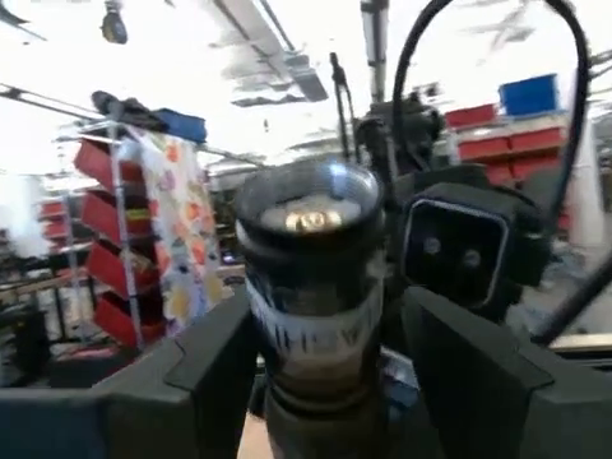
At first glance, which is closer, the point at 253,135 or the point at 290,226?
the point at 290,226

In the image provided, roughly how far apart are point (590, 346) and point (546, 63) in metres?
3.832

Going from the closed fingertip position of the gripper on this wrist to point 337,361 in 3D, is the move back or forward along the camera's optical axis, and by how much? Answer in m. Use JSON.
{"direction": "back", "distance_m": 0.019}

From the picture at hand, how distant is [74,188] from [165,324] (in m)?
1.129

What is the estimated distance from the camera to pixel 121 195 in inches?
98.41

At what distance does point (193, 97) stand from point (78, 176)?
78.51 inches

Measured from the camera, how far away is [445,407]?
0.087m

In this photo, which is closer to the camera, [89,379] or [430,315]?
[430,315]

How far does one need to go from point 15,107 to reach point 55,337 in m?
2.085

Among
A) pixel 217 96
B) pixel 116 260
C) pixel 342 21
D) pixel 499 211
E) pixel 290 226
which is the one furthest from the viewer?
pixel 217 96

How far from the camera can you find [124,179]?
250.4cm

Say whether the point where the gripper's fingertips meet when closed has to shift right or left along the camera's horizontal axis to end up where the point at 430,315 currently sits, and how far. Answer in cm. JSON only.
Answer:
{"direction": "right", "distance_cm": 2.0}

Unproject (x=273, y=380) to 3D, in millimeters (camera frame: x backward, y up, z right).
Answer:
(-98, -36, -8)

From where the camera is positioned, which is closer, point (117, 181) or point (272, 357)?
point (272, 357)

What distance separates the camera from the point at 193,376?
6.1cm

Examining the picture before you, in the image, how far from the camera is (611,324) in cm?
234.2

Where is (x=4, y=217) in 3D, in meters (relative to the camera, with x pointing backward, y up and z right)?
(-3.553, 0.106, -2.656)

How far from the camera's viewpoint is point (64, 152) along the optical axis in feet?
8.736

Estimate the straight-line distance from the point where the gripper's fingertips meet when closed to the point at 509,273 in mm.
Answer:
112

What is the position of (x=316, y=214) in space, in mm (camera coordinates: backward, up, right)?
(-79, 3, 2)

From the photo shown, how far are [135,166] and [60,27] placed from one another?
1.689 m

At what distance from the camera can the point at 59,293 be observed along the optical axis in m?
3.307

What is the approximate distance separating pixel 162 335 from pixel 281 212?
2.779 meters

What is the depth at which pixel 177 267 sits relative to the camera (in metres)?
2.731

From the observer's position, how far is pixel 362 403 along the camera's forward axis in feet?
0.320

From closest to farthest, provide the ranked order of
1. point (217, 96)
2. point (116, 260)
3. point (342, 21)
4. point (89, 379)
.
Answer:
point (89, 379)
point (116, 260)
point (342, 21)
point (217, 96)

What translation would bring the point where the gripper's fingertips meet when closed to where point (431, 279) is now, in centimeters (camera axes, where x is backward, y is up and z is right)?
(-8.9, -0.4, 5.2)
